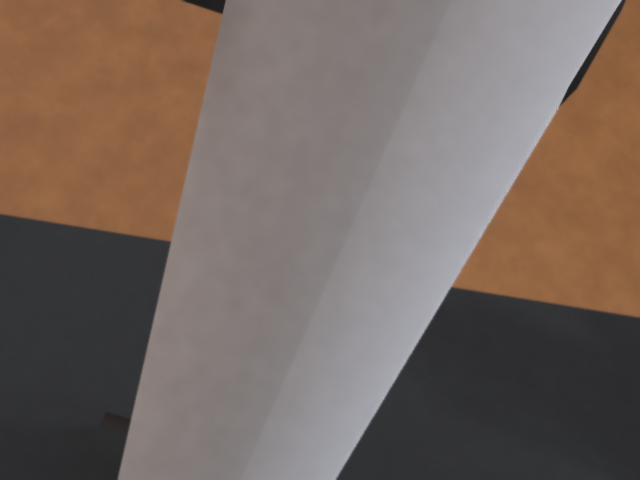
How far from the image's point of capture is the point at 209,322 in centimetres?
34.0

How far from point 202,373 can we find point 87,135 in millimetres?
1505

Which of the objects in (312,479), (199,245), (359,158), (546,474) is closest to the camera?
(359,158)

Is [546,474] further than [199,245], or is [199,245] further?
[546,474]

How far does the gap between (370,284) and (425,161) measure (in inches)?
1.97

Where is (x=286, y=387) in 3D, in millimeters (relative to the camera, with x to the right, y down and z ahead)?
(-9, 40, 346)

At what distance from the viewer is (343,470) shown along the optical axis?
0.70 m

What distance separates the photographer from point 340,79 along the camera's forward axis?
0.24 meters

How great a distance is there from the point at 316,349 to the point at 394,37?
0.12 meters

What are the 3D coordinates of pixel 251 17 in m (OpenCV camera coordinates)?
(-0.014, -0.045, 0.256)

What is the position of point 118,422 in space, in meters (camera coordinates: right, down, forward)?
(-0.090, 0.081, 0.569)

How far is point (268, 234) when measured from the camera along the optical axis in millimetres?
293

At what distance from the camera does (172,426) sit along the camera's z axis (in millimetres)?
400

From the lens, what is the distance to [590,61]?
0.867 ft

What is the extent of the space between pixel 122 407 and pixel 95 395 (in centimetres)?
1.6

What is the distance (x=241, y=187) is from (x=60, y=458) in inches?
16.74

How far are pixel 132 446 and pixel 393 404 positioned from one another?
294mm

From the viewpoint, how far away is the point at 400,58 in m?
0.23

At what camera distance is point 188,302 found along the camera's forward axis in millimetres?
344

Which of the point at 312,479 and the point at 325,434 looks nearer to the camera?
the point at 325,434

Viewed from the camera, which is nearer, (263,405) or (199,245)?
(199,245)

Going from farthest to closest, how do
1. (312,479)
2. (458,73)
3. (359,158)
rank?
(312,479) → (359,158) → (458,73)

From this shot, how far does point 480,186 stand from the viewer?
277 millimetres
